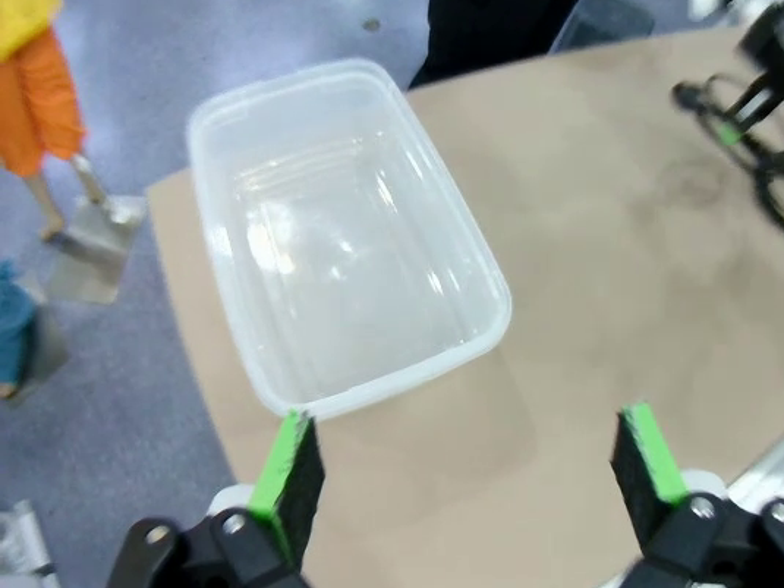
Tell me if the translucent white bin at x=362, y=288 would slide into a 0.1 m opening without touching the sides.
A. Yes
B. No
B
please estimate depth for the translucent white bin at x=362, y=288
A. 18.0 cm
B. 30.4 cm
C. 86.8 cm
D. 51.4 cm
D
